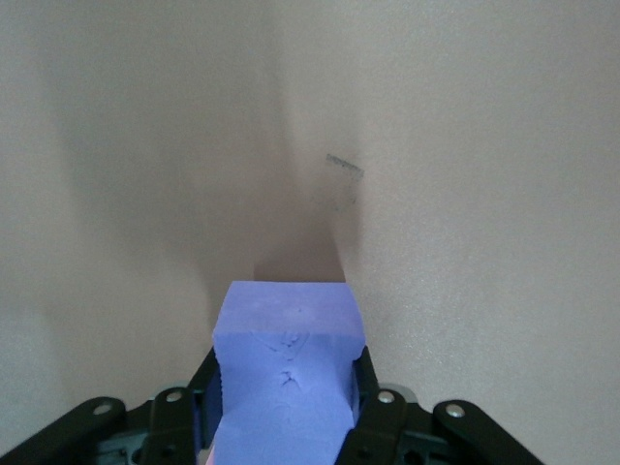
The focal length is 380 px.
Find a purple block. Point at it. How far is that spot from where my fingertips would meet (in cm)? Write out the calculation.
Where the fingertips would meet: at (289, 378), depth: about 16.4 cm
Purple block: at (289, 339), depth: about 13.6 cm
Forward = object depth - fingertip depth = 13.6 - 16.4 = -2.8 cm
Right of the fingertips: about 0.2 cm
Down from the fingertips: about -2.5 cm
Distance = sqrt(forward^2 + right^2 + down^2) = sqrt((-2.8)^2 + 0.2^2 + (-2.5)^2) = 3.8 cm
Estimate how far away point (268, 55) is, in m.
0.172
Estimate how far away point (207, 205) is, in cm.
19.0
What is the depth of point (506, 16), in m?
0.164
